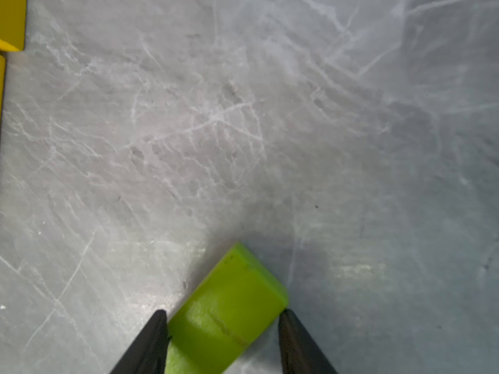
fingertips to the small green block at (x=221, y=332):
0.003 metres
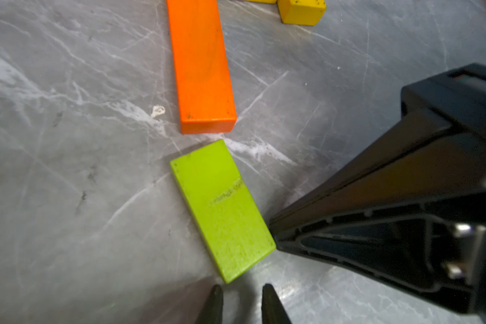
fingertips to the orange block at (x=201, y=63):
0.111 metres
